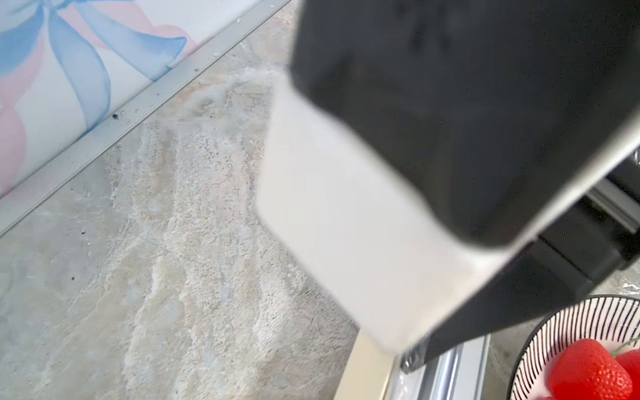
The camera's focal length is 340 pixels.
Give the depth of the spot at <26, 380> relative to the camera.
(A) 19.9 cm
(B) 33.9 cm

(A)

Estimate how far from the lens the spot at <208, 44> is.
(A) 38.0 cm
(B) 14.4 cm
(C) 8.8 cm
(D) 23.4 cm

(A)

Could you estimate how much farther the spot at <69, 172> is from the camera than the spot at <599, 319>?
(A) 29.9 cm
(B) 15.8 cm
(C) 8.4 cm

(C)

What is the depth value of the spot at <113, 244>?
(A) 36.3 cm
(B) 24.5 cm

(B)

